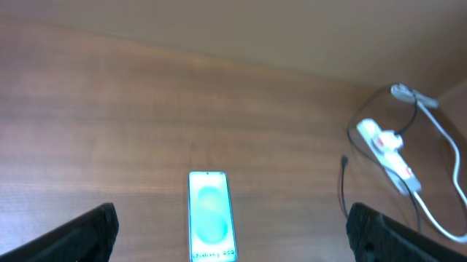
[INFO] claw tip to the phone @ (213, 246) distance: 29.7 cm
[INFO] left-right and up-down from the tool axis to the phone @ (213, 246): left by 3.1 cm, then down by 24.0 cm
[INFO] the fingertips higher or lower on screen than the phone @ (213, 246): higher
